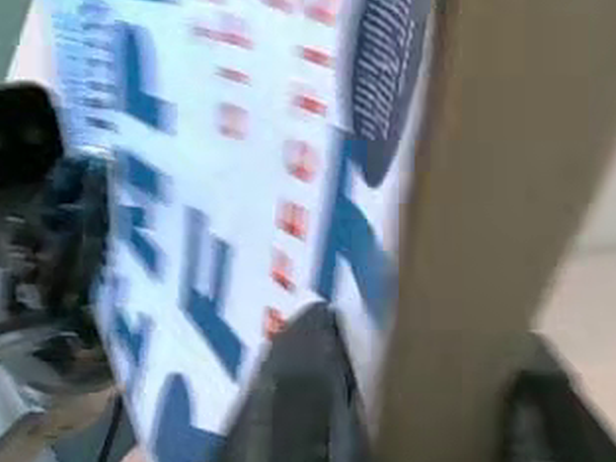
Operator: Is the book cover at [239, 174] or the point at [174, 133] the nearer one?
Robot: the book cover at [239, 174]
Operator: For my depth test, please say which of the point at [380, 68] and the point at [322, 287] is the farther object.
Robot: the point at [322, 287]
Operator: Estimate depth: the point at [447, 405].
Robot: approx. 8.0 cm
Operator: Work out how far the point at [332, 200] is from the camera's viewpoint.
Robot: approx. 11.6 cm
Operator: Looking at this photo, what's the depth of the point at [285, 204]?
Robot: approx. 13.3 cm
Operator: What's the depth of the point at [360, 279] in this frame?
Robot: approx. 10.5 cm
